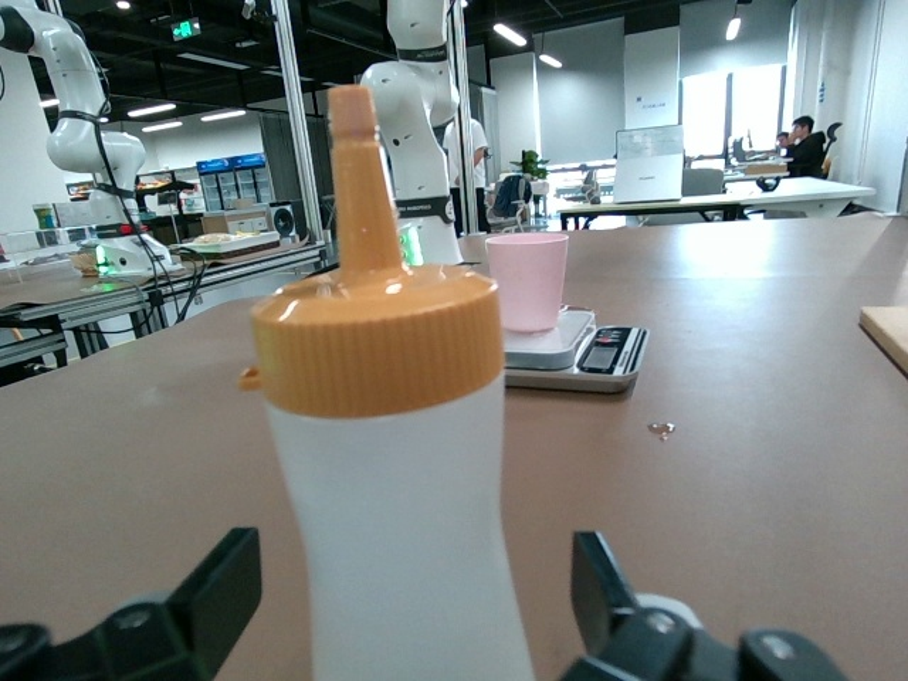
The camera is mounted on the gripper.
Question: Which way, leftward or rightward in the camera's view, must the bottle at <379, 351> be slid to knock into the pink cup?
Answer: rightward

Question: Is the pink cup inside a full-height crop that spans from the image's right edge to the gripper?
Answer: yes

